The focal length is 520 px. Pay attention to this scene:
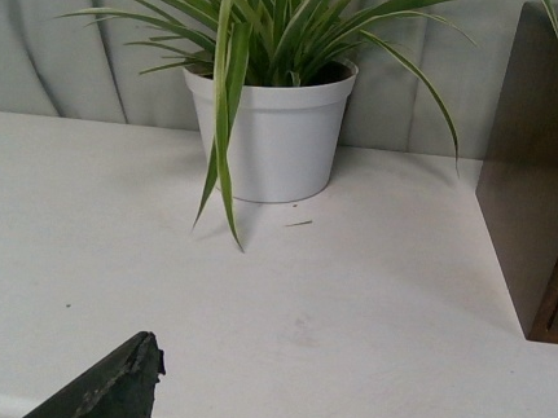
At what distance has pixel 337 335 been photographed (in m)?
0.390

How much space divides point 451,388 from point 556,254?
12.0 cm

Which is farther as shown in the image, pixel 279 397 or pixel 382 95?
pixel 382 95

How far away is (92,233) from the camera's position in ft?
1.708

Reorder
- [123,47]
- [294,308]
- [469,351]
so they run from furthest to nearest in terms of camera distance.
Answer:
1. [123,47]
2. [294,308]
3. [469,351]

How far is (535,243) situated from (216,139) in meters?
0.271

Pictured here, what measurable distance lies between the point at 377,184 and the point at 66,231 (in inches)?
13.55

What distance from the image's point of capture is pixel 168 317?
1.346 feet

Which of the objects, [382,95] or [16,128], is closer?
[382,95]

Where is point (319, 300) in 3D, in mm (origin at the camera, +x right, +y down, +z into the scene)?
(34, 77, 427)

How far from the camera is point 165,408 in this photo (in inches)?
13.03

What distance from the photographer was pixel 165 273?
0.461 meters

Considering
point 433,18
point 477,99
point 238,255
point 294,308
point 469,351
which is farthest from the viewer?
point 477,99

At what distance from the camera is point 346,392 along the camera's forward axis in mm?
340

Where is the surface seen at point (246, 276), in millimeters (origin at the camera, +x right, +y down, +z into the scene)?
(-28, 60, 459)

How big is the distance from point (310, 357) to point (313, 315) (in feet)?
0.160

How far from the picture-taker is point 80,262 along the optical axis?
0.478 m

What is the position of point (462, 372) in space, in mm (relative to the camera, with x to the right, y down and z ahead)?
(132, 117, 353)

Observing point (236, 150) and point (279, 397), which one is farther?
point (236, 150)

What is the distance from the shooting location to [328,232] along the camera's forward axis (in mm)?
524

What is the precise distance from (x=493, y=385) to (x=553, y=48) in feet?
0.897

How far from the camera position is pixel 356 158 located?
68.3 cm

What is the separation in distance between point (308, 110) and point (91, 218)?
0.248m
